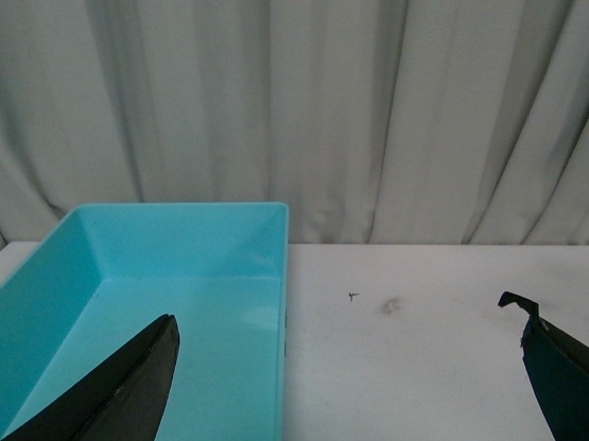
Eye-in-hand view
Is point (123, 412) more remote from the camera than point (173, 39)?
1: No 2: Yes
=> 1
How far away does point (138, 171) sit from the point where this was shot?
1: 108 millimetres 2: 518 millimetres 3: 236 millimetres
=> 2
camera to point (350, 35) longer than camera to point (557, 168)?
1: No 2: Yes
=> 1
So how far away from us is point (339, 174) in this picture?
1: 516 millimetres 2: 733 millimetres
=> 1
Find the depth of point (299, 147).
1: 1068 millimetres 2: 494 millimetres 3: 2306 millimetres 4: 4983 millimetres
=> 2
